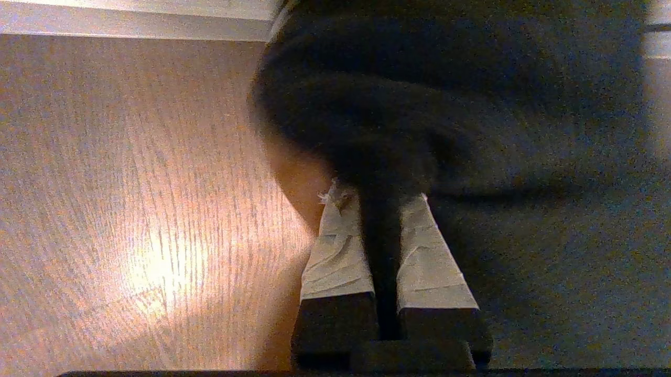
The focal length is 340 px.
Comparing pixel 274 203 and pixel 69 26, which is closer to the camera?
pixel 69 26

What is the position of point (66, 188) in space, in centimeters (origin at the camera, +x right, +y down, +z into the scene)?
(-21.0, -0.4, 26.2)

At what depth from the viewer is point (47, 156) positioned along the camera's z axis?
0.814ft

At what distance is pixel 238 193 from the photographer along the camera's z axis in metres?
0.349

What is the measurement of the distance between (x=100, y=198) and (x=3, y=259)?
77 mm

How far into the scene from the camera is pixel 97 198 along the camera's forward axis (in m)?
0.277

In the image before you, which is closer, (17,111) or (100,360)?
(17,111)

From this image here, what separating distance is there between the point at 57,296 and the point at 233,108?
219 mm

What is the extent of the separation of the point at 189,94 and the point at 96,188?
0.353 feet

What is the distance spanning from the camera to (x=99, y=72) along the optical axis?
249 millimetres

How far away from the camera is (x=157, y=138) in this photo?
28.7 centimetres

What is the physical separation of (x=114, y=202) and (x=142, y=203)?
21 mm

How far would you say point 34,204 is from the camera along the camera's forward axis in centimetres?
25.3

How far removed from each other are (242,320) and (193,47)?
304 mm

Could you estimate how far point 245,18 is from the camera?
0.233m

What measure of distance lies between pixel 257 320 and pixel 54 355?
196mm

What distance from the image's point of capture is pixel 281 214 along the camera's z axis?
390 millimetres

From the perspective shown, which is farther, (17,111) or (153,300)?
(153,300)

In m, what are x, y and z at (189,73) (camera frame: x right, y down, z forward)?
(-0.123, -0.101, 0.284)

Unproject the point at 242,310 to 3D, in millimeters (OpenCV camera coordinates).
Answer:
(-112, 139, 405)

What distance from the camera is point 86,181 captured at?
0.880ft
